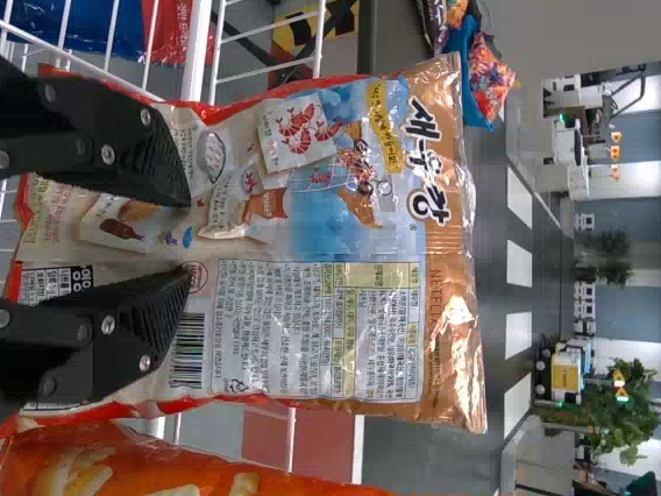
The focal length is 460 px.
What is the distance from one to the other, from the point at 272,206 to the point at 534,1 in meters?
1.599

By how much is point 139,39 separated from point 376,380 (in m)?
0.270

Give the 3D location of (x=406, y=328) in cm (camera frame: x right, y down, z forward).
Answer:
(2.9, 3.1, 17.5)

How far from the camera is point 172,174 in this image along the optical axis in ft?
0.547

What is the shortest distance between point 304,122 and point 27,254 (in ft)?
0.403

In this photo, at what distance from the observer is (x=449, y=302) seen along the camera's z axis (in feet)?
0.587

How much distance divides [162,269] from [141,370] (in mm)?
46

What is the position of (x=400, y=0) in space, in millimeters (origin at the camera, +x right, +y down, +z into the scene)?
(159, -559, 1009)

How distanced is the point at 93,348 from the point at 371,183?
0.361 feet

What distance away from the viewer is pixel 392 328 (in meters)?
0.174

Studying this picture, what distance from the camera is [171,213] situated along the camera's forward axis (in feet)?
0.611

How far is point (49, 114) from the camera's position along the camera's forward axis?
11.6cm

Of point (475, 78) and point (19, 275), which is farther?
point (475, 78)

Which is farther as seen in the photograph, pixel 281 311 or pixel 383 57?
pixel 383 57

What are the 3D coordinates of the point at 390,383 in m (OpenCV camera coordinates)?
(0.023, 0.051, 0.173)

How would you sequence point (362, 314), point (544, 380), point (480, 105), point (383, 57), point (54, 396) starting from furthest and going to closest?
point (544, 380) → point (480, 105) → point (383, 57) → point (362, 314) → point (54, 396)

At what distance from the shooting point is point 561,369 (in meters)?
6.638

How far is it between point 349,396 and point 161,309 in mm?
75

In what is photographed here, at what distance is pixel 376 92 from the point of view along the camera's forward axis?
0.191 metres

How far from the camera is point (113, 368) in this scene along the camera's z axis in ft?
0.445

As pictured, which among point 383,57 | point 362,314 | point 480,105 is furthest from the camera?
point 480,105

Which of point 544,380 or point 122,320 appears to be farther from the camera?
point 544,380

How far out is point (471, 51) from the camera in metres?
1.229
